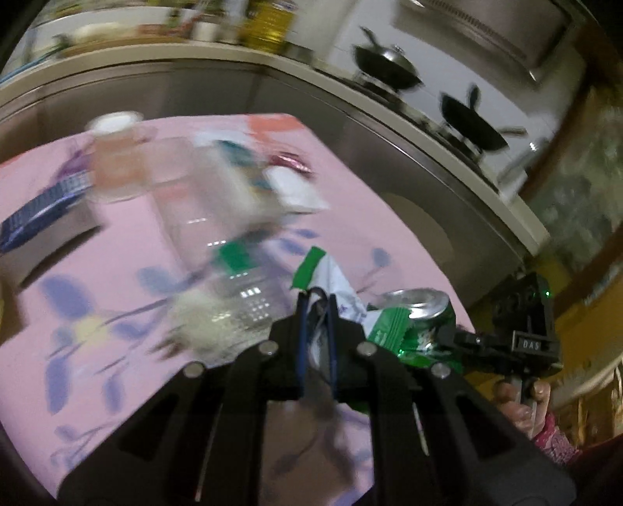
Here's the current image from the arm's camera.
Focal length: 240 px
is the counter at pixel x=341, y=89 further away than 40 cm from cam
yes
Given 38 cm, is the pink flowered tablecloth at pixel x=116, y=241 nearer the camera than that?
yes
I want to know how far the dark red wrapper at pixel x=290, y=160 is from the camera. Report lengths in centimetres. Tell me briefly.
Around 31.8 cm.
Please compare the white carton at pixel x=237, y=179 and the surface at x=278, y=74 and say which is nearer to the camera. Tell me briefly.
The white carton at pixel x=237, y=179 is closest.
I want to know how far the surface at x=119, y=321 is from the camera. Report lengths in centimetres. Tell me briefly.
Its depth is about 13.3 cm.
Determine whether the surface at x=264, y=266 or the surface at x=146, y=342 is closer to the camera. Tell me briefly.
The surface at x=146, y=342, it seems.
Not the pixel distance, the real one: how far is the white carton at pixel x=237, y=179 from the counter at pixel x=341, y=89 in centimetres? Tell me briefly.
It comes to 59.2 cm.
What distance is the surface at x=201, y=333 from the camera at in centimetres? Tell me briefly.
Roughly 16.3 cm from the viewpoint.
